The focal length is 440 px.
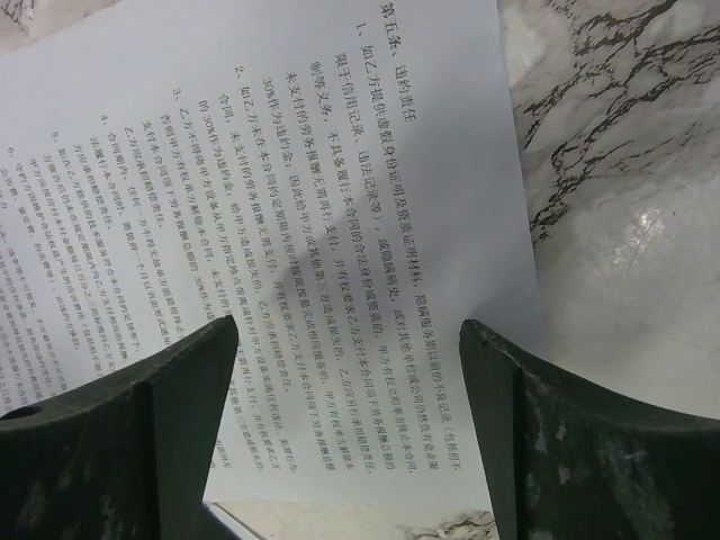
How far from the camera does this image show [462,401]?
0.161 m

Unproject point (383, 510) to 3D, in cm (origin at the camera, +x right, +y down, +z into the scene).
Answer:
(0.8, 10.1, 18.7)

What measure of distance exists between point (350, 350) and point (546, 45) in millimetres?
118

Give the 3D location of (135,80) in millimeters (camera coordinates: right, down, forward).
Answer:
(-84, -71, 161)

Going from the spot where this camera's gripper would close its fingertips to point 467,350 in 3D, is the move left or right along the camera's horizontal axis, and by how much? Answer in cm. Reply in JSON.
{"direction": "right", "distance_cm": 3.9}

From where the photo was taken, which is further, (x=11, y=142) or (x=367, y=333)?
(x=11, y=142)

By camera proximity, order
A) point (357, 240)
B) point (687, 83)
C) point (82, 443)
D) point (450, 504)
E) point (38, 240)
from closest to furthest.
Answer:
point (82, 443) → point (687, 83) → point (357, 240) → point (450, 504) → point (38, 240)

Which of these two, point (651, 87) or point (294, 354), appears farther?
point (294, 354)

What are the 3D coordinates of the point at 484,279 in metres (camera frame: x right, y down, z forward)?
(0.040, 0.002, 0.146)

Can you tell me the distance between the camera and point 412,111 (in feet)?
0.448

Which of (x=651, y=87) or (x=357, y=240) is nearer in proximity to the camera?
(x=651, y=87)

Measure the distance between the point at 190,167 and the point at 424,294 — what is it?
0.325 ft

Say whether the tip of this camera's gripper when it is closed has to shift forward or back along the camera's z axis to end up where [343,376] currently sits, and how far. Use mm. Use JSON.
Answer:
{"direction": "forward", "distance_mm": 23}

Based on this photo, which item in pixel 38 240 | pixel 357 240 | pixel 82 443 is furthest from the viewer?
pixel 38 240

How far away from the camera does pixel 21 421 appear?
68mm

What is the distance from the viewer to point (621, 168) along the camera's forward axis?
125mm

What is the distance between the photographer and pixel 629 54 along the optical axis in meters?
0.117

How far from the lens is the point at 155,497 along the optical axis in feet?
0.305

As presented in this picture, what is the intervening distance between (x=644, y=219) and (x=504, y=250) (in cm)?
4.0

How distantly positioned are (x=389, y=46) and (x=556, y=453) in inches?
4.65

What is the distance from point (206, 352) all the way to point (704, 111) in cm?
14.9

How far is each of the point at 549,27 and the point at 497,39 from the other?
0.014 meters

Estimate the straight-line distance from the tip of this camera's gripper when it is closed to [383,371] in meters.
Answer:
0.028

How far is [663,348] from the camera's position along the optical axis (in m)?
0.136

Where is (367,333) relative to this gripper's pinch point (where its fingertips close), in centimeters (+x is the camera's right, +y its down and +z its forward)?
(0.7, 0.3, 1.5)

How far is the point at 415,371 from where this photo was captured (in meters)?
0.163

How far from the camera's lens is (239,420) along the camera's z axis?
0.195m
